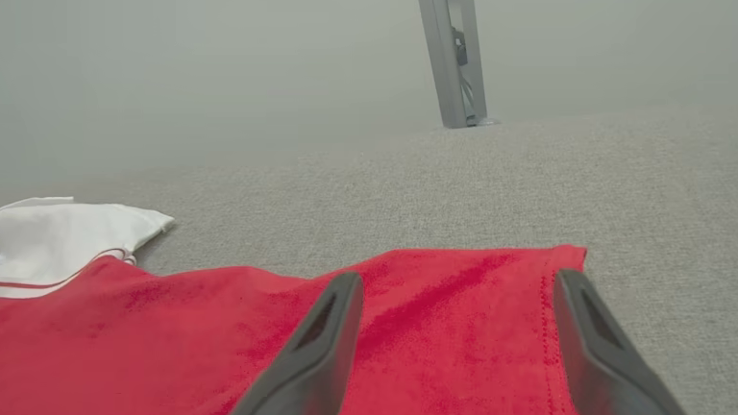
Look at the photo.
camera depth of the spot at (x=688, y=294) (cm) = 19
the spot at (x=140, y=405) range from camera (cm) = 22
the spot at (x=573, y=192) depth (cm) = 27
